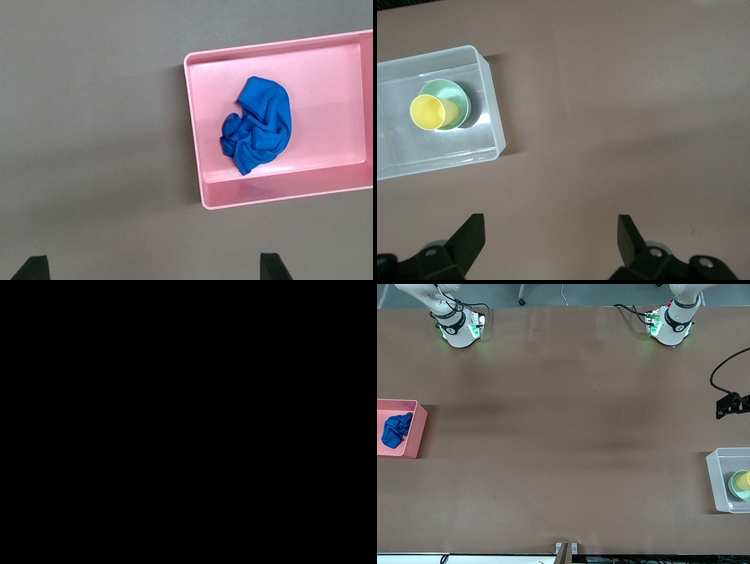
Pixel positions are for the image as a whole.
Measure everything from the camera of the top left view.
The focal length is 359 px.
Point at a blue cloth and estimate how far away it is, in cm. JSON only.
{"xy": [256, 126], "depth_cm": 59.4}
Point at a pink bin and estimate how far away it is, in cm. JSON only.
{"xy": [202, 134], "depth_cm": 63.9}
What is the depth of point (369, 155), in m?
0.64
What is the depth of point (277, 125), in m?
0.60
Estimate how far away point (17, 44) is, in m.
0.61
